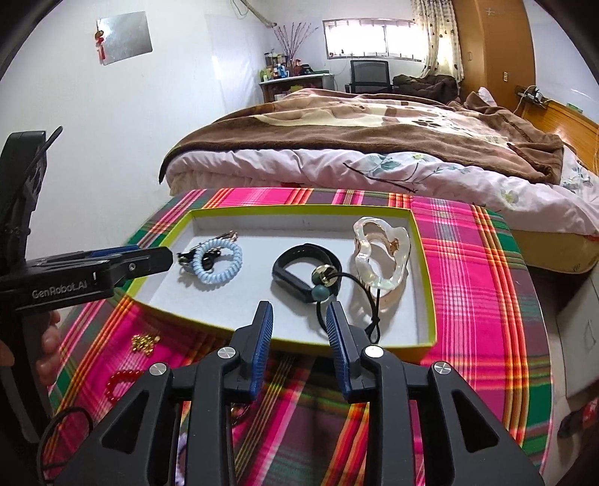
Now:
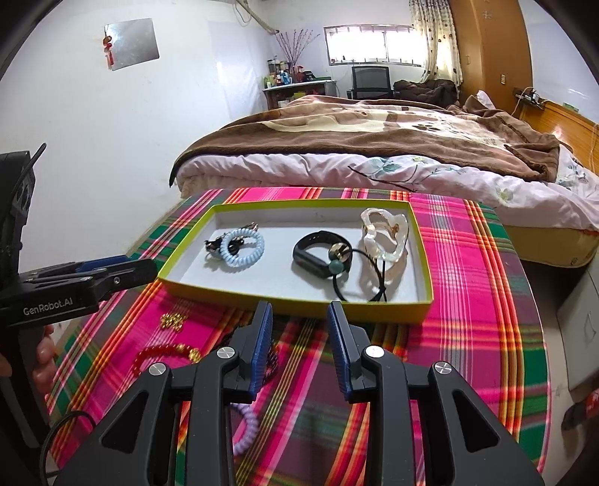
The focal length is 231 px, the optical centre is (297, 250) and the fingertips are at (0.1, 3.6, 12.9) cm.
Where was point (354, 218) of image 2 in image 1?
[346, 228]
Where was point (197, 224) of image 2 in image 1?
[172, 231]
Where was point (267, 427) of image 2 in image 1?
[239, 470]
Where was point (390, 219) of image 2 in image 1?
[388, 232]
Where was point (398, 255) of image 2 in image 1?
[397, 282]
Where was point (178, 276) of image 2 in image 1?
[150, 292]
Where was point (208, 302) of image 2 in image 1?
[179, 325]
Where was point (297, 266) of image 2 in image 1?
[277, 287]
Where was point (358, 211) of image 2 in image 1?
[351, 220]
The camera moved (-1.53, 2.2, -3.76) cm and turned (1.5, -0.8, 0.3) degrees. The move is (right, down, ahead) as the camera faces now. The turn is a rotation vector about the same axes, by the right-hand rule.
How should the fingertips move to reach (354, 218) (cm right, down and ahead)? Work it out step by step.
Same point in image 1: (346, 228)
Lens distortion: small
Corrected for the turn = (346, 228) rotated by (-1.5, 0.8, -0.3) degrees = (349, 234)
Parallax in y = 234 - 218 = 16 px
Pixels from centre = 234 - 250 = -16 px
Depth = (focal length × move down - pixels from centre × move ahead) / parallax = (231 × 2.2 - (-16) × (-3.76)) / 16 = (508.2 - 60.16) / 16 = 448.04 / 16 = 28.0 cm
Right of the camera ≈ 7.0 cm
Down from the camera ≈ -4.0 cm
Offset = (right, down, depth) - fingertips = (7.0, -4.0, 28.0) - (0.1, 3.6, 12.9) = (6.9, -7.6, 15.1) cm
Between the fingers? no
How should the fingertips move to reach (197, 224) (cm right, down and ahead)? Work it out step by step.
Same point in image 1: (172, 231)
Lens distortion: too large to triangulate
Depth ≈ 30.0 cm
Right of the camera ≈ -14.1 cm
Down from the camera ≈ -3.7 cm
Offset = (right, down, depth) - fingertips = (-14.1, -3.7, 30.0) - (0.1, 3.6, 12.9) = (-14.2, -7.3, 17.1) cm
Between the fingers? no
